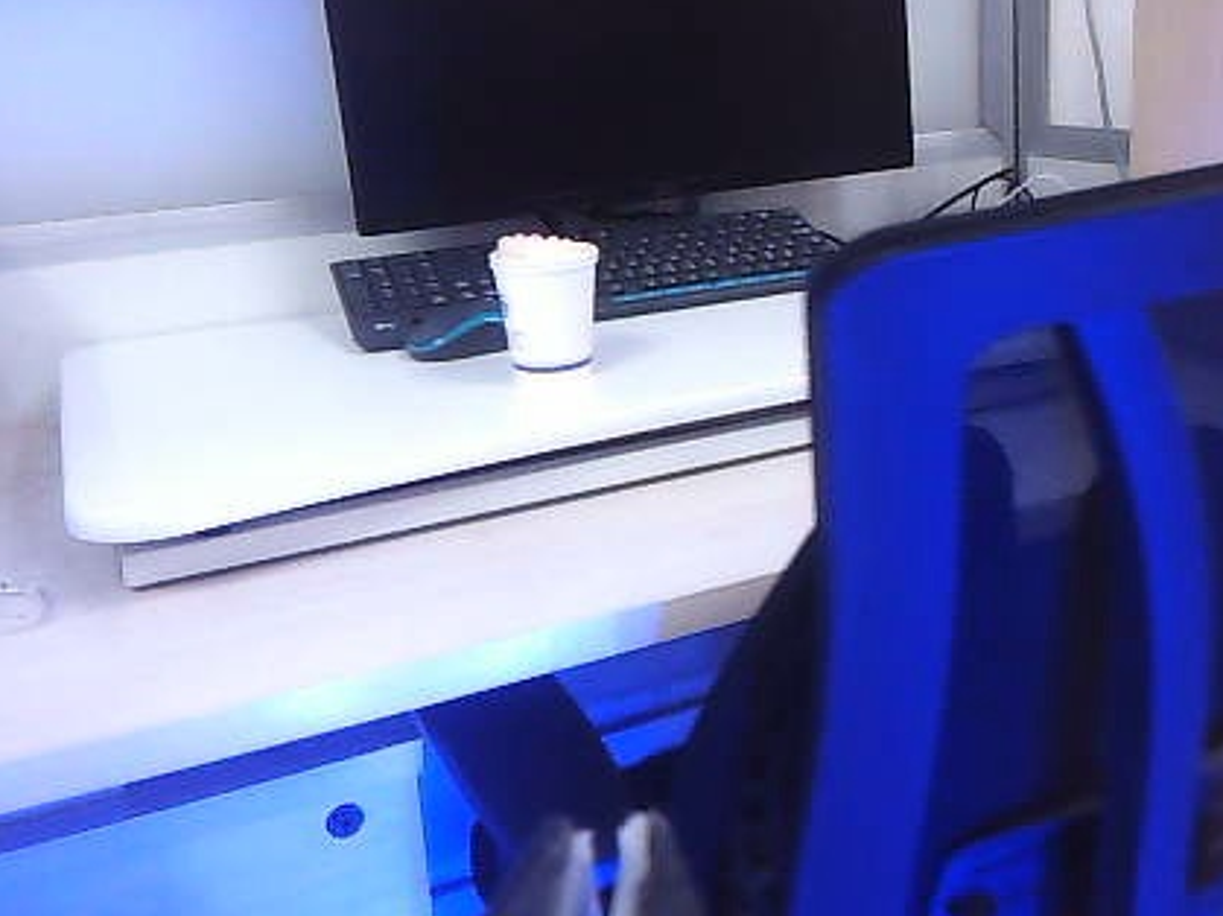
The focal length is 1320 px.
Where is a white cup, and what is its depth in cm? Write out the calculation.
Location: (547, 299)
Edges: (544, 237), (544, 371)
Span in the image = 371 − 237 = 134 px
Real span ≈ 10.0 cm
Distance from the camera = focal length × real span / span in the image = 1320 × 10.0 / 134 = 98.5 cm
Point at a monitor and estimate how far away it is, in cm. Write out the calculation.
Location: (611, 7)
Edges: (329, 34), (903, 2)
Span in the image = √((903 − 329)² + (34 − 2)²) = 575 px
Real span ≈ 54.7 cm
Distance from the camera = focal length × real span / span in the image = 1320 × 54.7 / 575 = 125.6 cm
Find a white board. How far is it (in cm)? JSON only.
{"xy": [395, 401], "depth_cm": 92.9}
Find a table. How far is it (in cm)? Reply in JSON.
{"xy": [226, 634], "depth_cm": 72.1}
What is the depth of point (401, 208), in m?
1.181
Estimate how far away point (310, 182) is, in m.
1.243
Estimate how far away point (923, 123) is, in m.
1.494
